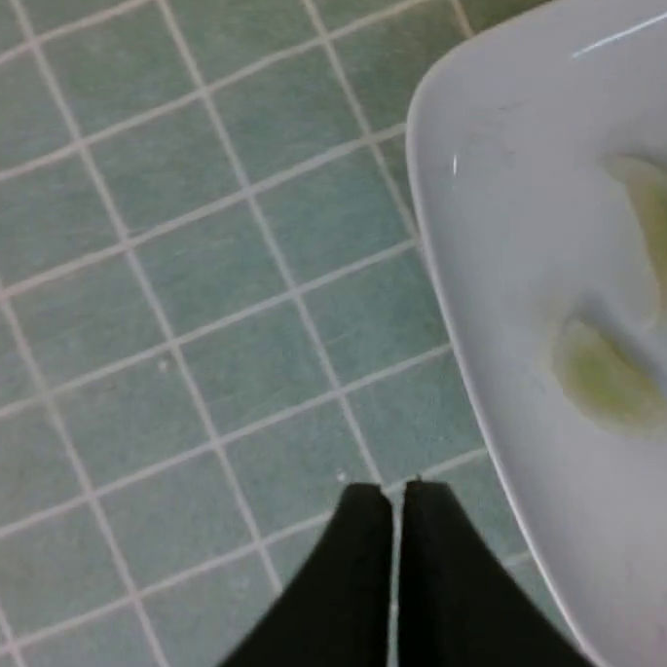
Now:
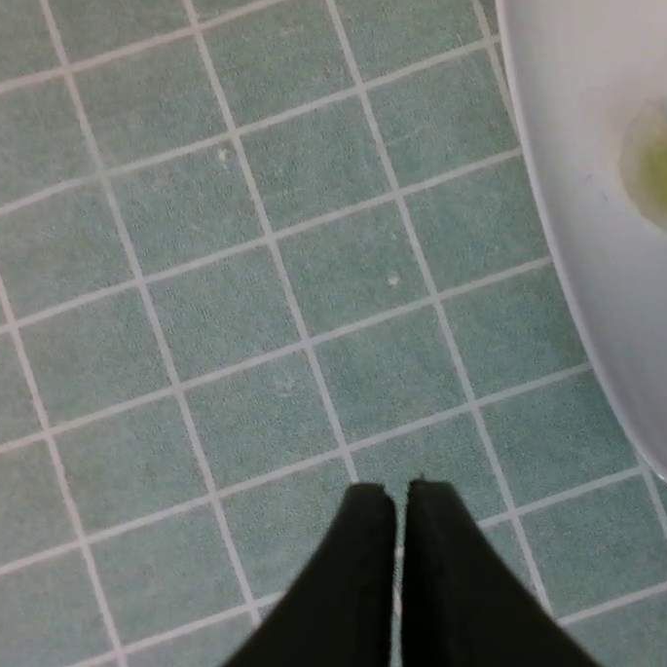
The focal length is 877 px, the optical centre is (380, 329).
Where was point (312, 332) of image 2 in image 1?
[264, 532]
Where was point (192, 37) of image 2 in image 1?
[124, 254]
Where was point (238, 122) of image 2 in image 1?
[176, 332]
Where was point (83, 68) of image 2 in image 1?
[17, 292]
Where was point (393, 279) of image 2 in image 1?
[341, 476]
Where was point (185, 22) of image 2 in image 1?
[115, 239]
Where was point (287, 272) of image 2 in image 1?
[235, 476]
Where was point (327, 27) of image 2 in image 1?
[258, 232]
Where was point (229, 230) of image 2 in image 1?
[175, 438]
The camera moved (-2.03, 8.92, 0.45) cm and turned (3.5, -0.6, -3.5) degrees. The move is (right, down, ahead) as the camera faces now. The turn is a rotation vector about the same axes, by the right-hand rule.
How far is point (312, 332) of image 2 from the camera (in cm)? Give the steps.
In image 1: (264, 532)
Lens distortion: small
Without the rotation = (264, 532) rotated by (-3.5, 0.6, 3.5) degrees = (258, 582)
Disparity in y = 582 - 332 = 250 px
Pixels from centre = 582 - 329 = 253 px
Depth = (focal length * move down - pixels from centre * move ahead) / disparity = (877 * 8.92 - 253 * 0.45) / 250 = (7822.84 - 113.85) / 250 = 7708.99 / 250 = 30.8 cm
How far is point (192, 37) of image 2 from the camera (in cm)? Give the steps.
In image 1: (124, 254)
Lens distortion: small
Without the rotation = (124, 254) rotated by (-3.5, 0.6, 3.5) degrees = (138, 293)
Disparity in y = 293 - 37 = 256 px
Pixels from centre = 293 - 329 = -36 px
Depth = (focal length * move down - pixels from centre * move ahead) / disparity = (877 * 8.92 - (-36) * 0.45) / 256 = (7822.84 - (-16.2)) / 256 = 7839.04 / 256 = 30.6 cm
